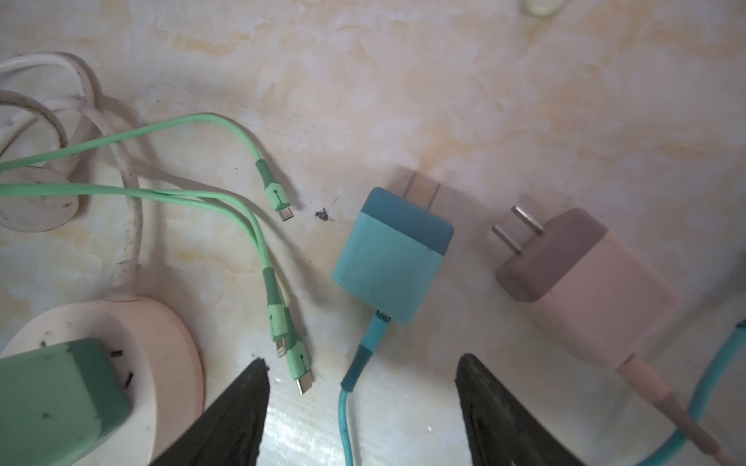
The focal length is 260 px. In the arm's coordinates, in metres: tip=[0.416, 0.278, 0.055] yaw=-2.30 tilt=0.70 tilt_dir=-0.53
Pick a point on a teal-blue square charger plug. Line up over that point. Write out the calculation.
Teal-blue square charger plug: pixel (389, 261)
Going straight down, the gripper lands at: (367, 353)
Gap right in the image: about 0.011 m
Gap up in the image: about 0.038 m
Image right, in the arm's axes = (cos(yaw), sin(yaw)) = (cos(-2.30), sin(-2.30)) = (-0.666, -0.746)
Image up, in the arm's axes = (-sin(yaw), cos(yaw)) = (0.746, -0.666)
Move = gap right * image right + gap up * image up = 0.011 * (-0.666, -0.746) + 0.038 * (0.746, -0.666) = (0.021, -0.034) m
New position = tip + move = (0.416, 0.278) + (0.021, -0.034) = (0.437, 0.244) m
Length of the move = sqrt(0.021^2 + (-0.034)^2) = 0.040 m
Lined up before moving (within 0.02 m)? 0.040 >= 0.02, so no
